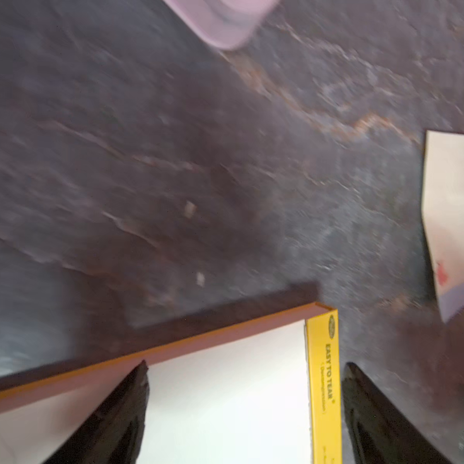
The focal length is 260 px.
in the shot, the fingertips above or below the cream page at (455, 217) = below
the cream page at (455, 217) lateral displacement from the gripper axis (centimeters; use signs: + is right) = +16.1
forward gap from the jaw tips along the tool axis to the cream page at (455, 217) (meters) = 0.120
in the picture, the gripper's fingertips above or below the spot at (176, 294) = below
